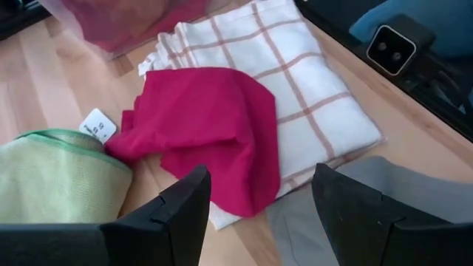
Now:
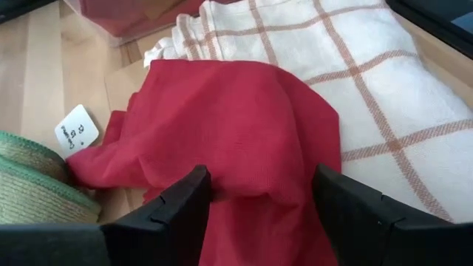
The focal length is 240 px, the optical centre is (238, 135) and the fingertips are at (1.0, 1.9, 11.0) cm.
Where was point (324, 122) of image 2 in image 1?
[265, 102]
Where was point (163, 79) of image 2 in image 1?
[158, 84]
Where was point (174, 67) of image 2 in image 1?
[164, 75]
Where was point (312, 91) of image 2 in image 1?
[258, 83]
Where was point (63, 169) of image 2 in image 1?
[104, 150]
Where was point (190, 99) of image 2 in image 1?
[178, 96]
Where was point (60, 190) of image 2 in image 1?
[111, 161]
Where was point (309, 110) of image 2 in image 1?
[256, 96]
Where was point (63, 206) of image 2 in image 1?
[114, 171]
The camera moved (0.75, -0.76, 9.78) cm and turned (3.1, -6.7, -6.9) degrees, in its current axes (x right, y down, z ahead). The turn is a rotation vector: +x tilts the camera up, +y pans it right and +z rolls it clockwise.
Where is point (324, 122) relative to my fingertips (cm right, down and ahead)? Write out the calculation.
Same point in image 1: (265, 102)
Lens distortion: small
With the camera's turn undone = (265, 102) rotated by (-3.1, 6.7, 6.9) degrees = (297, 120)
Shift in x = 297 − 324 = -27 px
Pixels from centre = 297 − 238 = 59 px
Depth = (focal length × move right − pixels from centre × move ahead) / shift = (240 × 0.75 − 59 × 9.78) / (-27) = (180 − 577.02) / (-27) = -397.02 / (-27) = 14.7 cm
Right of the camera = (x − centre x) × depth / focal length = (324 − 238) × 14.7 / 240 = 5.3 cm
Down from the camera = (y − centre y) × depth / focal length = (122 − 135) × 14.7 / 240 = -0.8 cm
Offset = (right, down, depth) − fingertips = (5.3, -0.8, 14.7) − (1.0, 1.9, 11.0) = (4.3, -2.7, 3.7) cm
Would closing now pinch that exact spot? no
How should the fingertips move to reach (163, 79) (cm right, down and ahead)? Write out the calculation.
Same point in image 1: (158, 84)
Lens distortion: small
With the camera's turn undone = (158, 84) rotated by (-3.1, 6.7, 6.9) degrees = (194, 92)
Shift in x = 194 − 163 = 31 px
Pixels from centre = 194 − 238 = -44 px
Depth = (focal length × move right − pixels from centre × move ahead) / shift = (240 × 0.75 − (-44) × 9.78) / 31 = (180 − (-430.32)) / 31 = 610.32 / 31 = 19.7 cm
Right of the camera = (x − centre x) × depth / focal length = (163 − 238) × 19.7 / 240 = -6.2 cm
Down from the camera = (y − centre y) × depth / focal length = (79 − 135) × 19.7 / 240 = -4.6 cm
Offset = (right, down, depth) − fingertips = (-6.2, -4.6, 19.7) − (1.0, 1.9, 11.0) = (-7.2, -6.5, 8.7) cm
Would closing now pinch that exact spot? no
